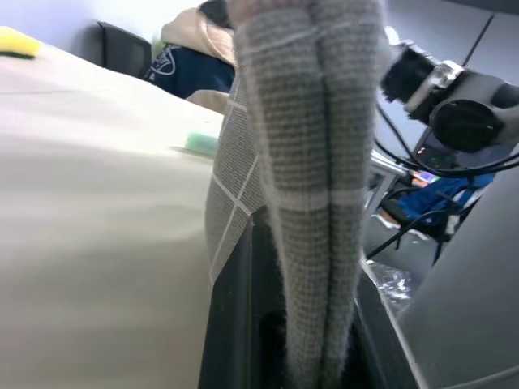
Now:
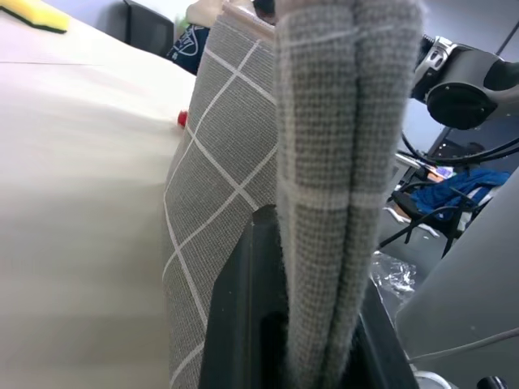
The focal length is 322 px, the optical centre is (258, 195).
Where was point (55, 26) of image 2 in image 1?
[23, 52]
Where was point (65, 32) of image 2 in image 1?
[34, 57]
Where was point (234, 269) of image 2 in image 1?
on the gripper
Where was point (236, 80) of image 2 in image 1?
[232, 110]
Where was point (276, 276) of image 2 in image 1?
on the gripper
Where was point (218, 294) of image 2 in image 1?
on the gripper
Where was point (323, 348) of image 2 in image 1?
on the gripper
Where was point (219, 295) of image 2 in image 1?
on the gripper
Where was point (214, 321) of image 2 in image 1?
on the gripper
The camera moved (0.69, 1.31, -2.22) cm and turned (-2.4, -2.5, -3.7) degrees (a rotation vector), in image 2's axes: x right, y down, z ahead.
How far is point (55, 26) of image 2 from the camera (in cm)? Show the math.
Match in image 1: (23, 52)
Lens distortion: small
Without the rotation = (23, 52) rotated by (2.4, 2.5, 3.7) degrees = (49, 26)
Shift in x = 49 - 55 = -6 px, too small to triangulate
Depth ~ 56.9 cm
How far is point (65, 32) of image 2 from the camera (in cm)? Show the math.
Match in image 1: (34, 57)
Lens distortion: small
Without the rotation = (34, 57) rotated by (2.4, 2.5, 3.7) degrees = (60, 31)
Shift in x = 60 - 65 = -5 px, too small to triangulate
Depth ~ 57.9 cm
